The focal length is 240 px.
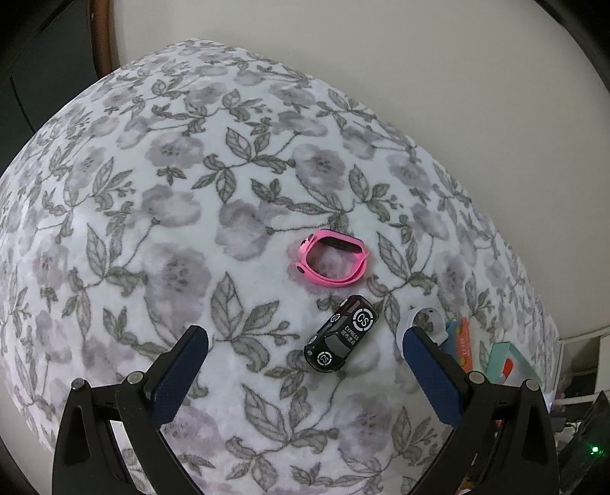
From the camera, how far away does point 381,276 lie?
22.7cm

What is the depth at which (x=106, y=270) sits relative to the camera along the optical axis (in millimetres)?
158

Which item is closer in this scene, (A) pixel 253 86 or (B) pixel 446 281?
(B) pixel 446 281

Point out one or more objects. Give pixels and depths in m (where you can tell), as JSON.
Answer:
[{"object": "white watch", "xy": [421, 322]}, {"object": "toy car", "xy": [341, 333], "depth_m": 0.173}, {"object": "pink band", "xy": [332, 257]}, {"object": "blanket", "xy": [153, 229], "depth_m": 0.182}, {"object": "case", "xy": [461, 341], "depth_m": 0.207}]

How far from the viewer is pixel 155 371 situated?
6.6 cm

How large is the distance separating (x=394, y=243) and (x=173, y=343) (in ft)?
0.78

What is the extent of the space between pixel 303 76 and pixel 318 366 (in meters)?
0.43

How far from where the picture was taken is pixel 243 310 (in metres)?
0.18

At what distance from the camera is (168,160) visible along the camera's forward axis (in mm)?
207

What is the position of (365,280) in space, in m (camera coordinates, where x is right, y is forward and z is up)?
(0.060, 0.221, -0.018)

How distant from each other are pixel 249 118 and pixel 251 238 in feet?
0.56

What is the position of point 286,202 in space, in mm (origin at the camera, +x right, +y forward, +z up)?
(-18, 226, 58)

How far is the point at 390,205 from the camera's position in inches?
10.31

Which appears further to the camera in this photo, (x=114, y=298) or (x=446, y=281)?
(x=446, y=281)

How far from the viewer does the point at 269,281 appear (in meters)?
0.20

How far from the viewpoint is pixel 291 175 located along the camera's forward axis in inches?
9.38

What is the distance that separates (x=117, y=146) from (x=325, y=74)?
0.36m

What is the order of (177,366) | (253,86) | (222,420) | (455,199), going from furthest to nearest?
(455,199)
(253,86)
(222,420)
(177,366)
